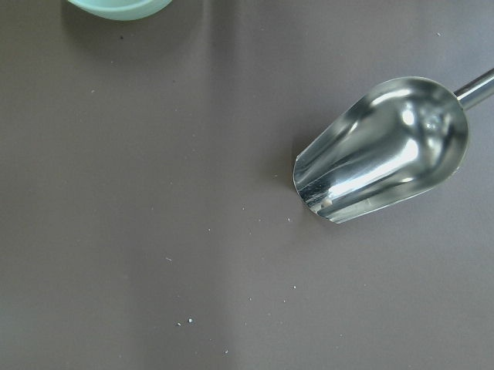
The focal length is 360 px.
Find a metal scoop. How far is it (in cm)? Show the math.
Location: (382, 150)
Endpoints: (293, 179), (464, 114)
Apparent size = √((464 - 293)² + (179 - 114)²) = 183 px
True size ≈ 15.0 cm
Depth = focal length · true size / apparent size = 360 · 15.0 / 183 = 29.5 cm
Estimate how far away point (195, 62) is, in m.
0.339
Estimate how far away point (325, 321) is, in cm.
33.3
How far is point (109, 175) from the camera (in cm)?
33.8
